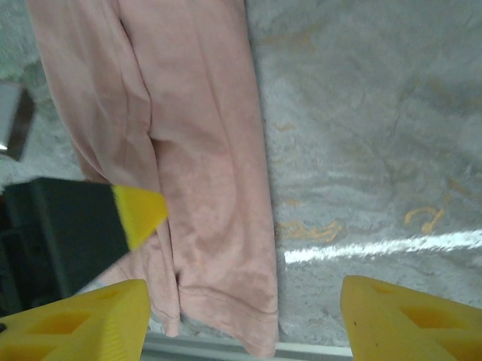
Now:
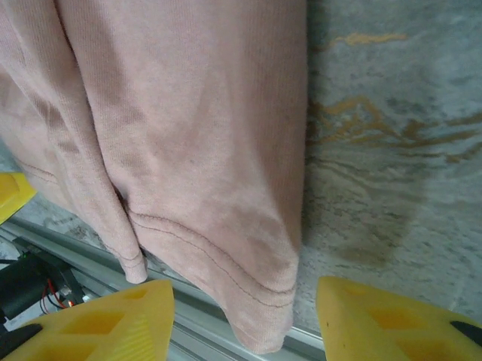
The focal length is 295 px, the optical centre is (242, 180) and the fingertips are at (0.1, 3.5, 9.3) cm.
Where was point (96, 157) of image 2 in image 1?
[170, 253]
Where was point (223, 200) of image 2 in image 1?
[238, 269]
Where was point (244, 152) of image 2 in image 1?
[249, 244]
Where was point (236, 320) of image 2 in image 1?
[248, 338]
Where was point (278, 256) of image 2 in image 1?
[268, 293]
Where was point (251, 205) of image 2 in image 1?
[253, 270]
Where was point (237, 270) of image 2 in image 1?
[247, 307]
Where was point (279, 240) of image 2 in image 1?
[268, 284]
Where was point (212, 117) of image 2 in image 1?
[234, 230]
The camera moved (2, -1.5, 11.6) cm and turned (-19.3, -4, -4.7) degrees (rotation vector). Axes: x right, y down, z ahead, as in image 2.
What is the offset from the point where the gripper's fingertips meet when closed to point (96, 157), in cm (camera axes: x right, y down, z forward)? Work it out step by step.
Same point in image 1: (170, 253)
Lens distortion: small
Corrected for the turn = (170, 253) rotated by (19.3, 4, 4.7) degrees = (191, 147)
Parallax in x = 191 − 96 = 95 px
Pixels from centre = 191 − 242 = -51 px
Depth = (focal length × move right − pixels from centre × move ahead) ÷ parallax = (295 × 2 − (-51) × 11.6) ÷ 95 = (590 − (-591.6)) ÷ 95 = 1181.6 ÷ 95 = 12.4 cm
Right of the camera = (x − centre x) × depth ÷ focal length = (96 − 242) × 12.4 ÷ 295 = -6.1 cm
Down from the camera = (y − centre y) × depth ÷ focal length = (157 − 180) × 12.4 ÷ 295 = -1.0 cm
From the fingertips = (right, down, depth) − fingertips = (-6.1, -1.0, 12.4) − (0.1, 3.5, 9.3) = (-6.2, -4.5, 3.1) cm
Between the fingers? no
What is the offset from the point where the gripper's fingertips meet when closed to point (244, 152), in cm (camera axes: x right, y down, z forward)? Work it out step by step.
Same point in image 1: (249, 244)
Lens distortion: small, but the shift is too small to rely on once the turn is undone
Depth by eye ≈ 8.4 cm
Right of the camera = (x − centre x) × depth ÷ focal length = (244 − 242) × 8.4 ÷ 295 = 0.1 cm
Down from the camera = (y − centre y) × depth ÷ focal length = (152 − 180) × 8.4 ÷ 295 = -0.8 cm
From the fingertips = (right, down, depth) − fingertips = (0.1, -0.8, 8.4) − (0.1, 3.5, 9.3) = (0.0, -4.3, -0.9) cm
Between the fingers? no
